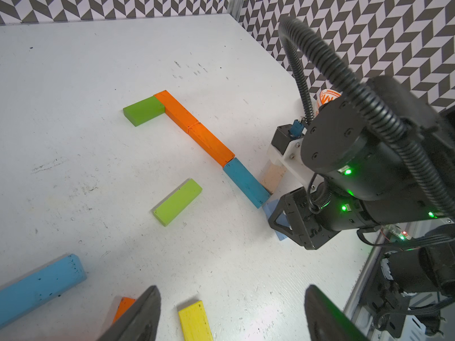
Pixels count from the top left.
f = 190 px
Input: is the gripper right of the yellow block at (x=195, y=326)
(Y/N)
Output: Y
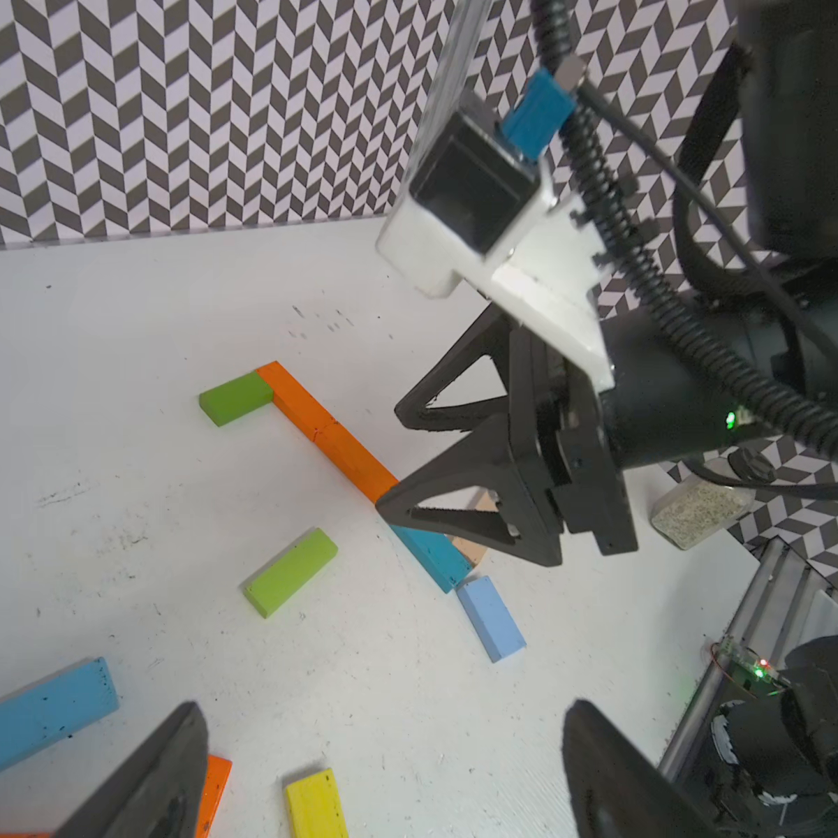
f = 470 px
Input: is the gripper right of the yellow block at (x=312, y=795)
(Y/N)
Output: Y
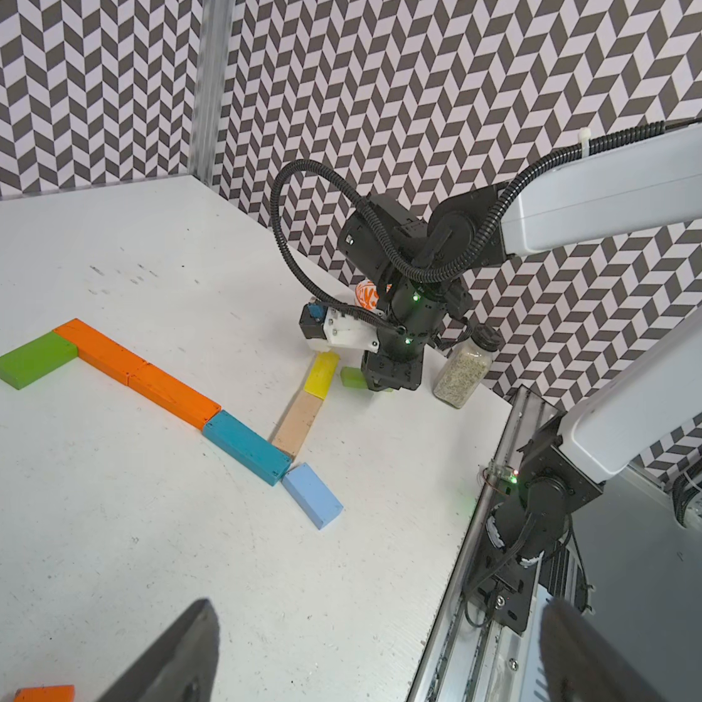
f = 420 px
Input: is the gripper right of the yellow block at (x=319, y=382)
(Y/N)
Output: Y
